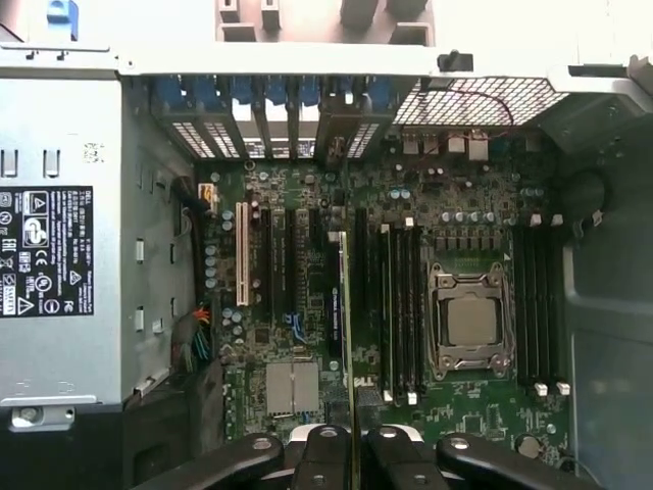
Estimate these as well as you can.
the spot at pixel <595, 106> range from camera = 269 mm
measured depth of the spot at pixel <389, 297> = 351 mm
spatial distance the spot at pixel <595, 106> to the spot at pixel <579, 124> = 21 mm
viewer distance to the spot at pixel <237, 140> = 296 mm
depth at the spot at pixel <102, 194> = 200 mm
